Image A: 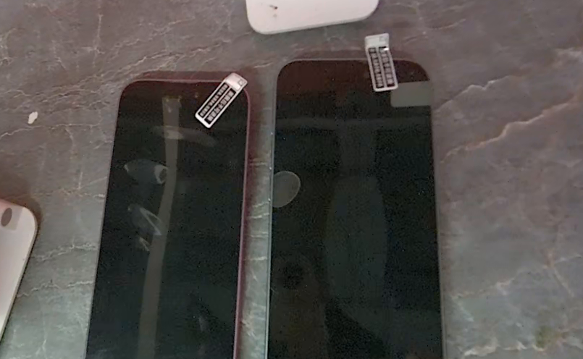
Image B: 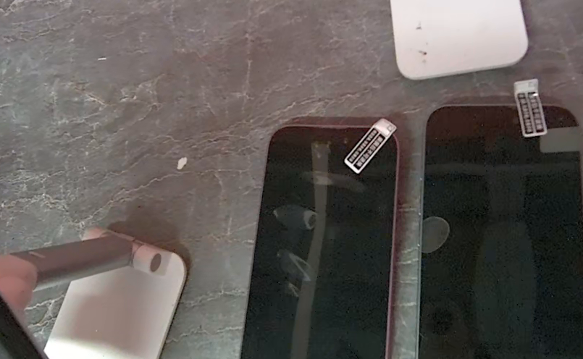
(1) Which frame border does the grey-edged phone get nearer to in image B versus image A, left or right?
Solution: Right.
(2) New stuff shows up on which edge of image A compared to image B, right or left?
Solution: Right.
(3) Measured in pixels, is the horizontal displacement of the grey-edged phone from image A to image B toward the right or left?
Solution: Right.
